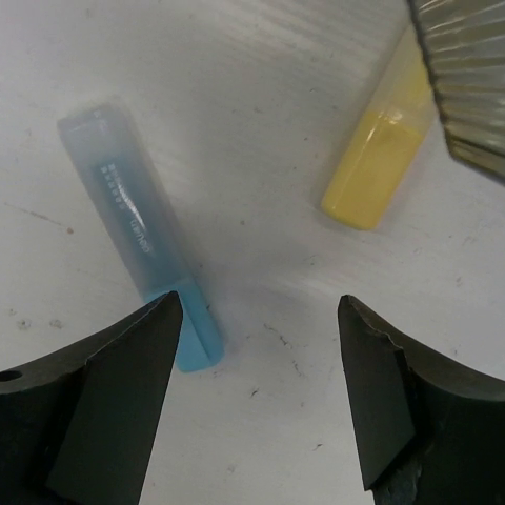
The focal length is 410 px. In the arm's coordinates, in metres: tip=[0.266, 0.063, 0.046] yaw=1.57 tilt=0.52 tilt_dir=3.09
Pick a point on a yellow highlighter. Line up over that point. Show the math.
Yellow highlighter: pixel (381, 158)
Going straight down, the gripper lands at: (259, 268)
Offset right in the picture ≈ 0.045 m
Offset up in the picture ≈ 0.050 m
Picture right, in the arm's axes = (cos(yaw), sin(yaw)) = (cos(1.57), sin(1.57)) = (0.001, 1.000)
Picture up, in the arm's axes = (-sin(yaw), cos(yaw)) = (-1.000, 0.001)
Move = offset right × picture right + offset up × picture up = 0.045 × (0.001, 1.000) + 0.050 × (-1.000, 0.001) = (-0.050, 0.045) m
New position = tip + move = (0.266, 0.063) + (-0.050, 0.045) = (0.216, 0.108) m
Length of the move = √((-0.050)² + 0.045²) = 0.067 m
Lined up before moving (within 0.02 m)? 0.067 ≥ 0.02, so no
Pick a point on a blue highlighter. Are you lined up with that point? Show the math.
Blue highlighter: pixel (139, 231)
Going straight down, the gripper lands at: (259, 268)
Offset right in the picture ≈ -0.046 m
Offset up in the picture ≈ 0.021 m
Picture right, in the arm's axes = (cos(yaw), sin(yaw)) = (cos(1.57), sin(1.57)) = (0.001, 1.000)
Picture up, in the arm's axes = (-sin(yaw), cos(yaw)) = (-1.000, 0.001)
Move = offset right × picture right + offset up × picture up = -0.046 × (0.001, 1.000) + 0.021 × (-1.000, 0.001) = (-0.021, -0.046) m
New position = tip + move = (0.266, 0.063) + (-0.021, -0.046) = (0.245, 0.017) m
Length of the move = √((-0.021)² + (-0.046)²) = 0.051 m
Lined up (within 0.02 m)? 0.051 ≥ 0.02, so no
